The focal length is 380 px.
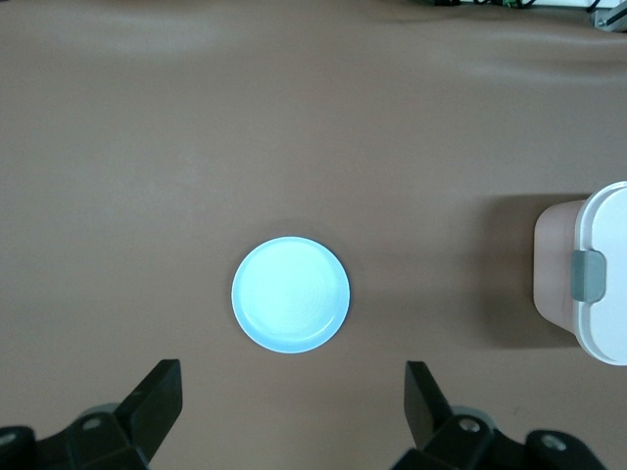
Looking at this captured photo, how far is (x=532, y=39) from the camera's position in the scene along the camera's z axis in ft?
2.009

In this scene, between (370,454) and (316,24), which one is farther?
(370,454)

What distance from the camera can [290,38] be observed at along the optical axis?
0.597m

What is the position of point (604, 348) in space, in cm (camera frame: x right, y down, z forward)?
(36.8, 13.9, 48.1)

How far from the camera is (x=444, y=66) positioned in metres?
0.609

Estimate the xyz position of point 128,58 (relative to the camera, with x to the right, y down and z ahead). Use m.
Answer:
(-0.294, -0.283, 0.589)

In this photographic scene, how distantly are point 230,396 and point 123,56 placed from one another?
22.39 inches

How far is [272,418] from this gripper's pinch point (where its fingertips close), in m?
0.523

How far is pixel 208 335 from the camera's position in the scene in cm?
61.6

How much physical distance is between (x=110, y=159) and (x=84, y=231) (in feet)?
0.402

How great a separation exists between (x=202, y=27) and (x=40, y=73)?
10.27 inches

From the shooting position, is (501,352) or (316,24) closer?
(316,24)

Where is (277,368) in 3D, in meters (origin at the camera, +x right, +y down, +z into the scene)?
(-0.064, 0.213, 0.623)

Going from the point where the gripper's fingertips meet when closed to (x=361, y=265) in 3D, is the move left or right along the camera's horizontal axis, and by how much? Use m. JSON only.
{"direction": "right", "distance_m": 0.084}

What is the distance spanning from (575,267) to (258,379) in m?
0.490

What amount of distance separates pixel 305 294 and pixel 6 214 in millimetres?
489

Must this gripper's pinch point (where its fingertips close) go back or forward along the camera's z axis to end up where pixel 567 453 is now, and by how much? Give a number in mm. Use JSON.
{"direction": "back", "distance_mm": 72}

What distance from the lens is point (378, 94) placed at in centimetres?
60.7

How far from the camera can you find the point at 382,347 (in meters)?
0.628

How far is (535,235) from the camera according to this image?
0.617m

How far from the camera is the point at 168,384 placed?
0.451 feet

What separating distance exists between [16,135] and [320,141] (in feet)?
1.566

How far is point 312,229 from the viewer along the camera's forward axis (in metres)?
0.614

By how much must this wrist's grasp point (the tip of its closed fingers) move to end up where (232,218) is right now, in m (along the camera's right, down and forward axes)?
(-0.124, -0.095, 0.443)
